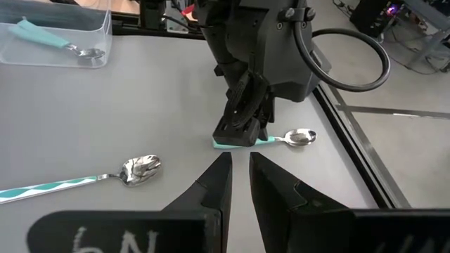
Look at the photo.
Q1. Would the striped handle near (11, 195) be left of centre in a horizontally flipped copy of this image?
A1. no

Q2. Which direction in the picture, right or left, would the striped handle travel if it were pushed directly away from the gripper?
A2. left

